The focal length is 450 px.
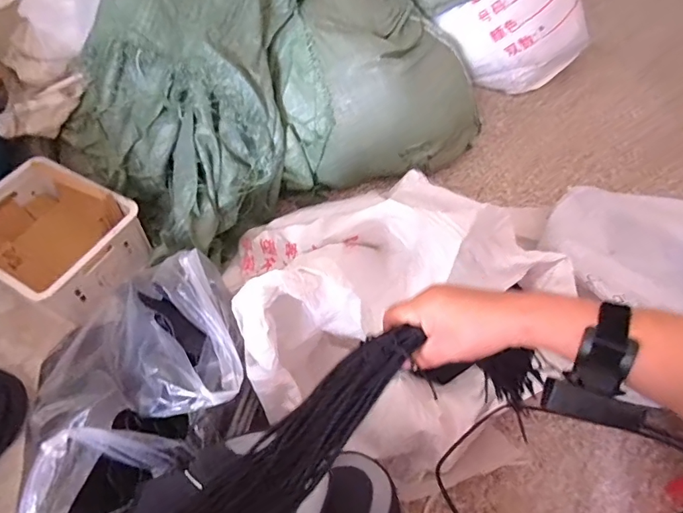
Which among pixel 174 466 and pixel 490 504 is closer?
pixel 174 466

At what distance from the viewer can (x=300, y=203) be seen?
106.4 cm

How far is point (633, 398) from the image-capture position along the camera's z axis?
365mm

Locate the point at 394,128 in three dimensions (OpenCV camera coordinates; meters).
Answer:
(0.113, -0.278, 0.992)

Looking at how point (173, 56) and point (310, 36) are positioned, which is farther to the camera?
point (310, 36)

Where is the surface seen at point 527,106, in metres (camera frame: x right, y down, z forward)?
(0.519, -0.417, 1.287)

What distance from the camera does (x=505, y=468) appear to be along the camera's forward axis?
0.74 metres

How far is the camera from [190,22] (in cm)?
82.5

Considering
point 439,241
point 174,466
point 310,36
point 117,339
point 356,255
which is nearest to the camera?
point 174,466

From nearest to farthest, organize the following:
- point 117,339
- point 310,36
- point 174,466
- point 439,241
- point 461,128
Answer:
point 174,466, point 117,339, point 439,241, point 310,36, point 461,128

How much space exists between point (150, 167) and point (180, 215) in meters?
0.15

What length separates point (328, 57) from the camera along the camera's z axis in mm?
912

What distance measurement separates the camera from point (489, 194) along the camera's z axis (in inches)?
42.94

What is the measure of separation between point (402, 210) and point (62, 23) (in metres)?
0.72

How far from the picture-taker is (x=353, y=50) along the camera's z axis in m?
0.91

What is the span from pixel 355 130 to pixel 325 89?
0.10 meters

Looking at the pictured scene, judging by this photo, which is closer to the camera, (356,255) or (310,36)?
(356,255)

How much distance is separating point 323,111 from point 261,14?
222 mm

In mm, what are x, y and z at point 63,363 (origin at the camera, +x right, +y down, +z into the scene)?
(-385, 149, 618)

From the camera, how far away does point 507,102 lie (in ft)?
4.17

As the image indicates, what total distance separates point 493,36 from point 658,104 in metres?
0.67

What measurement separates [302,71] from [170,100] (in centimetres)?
26.5

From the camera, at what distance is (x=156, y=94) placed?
848mm
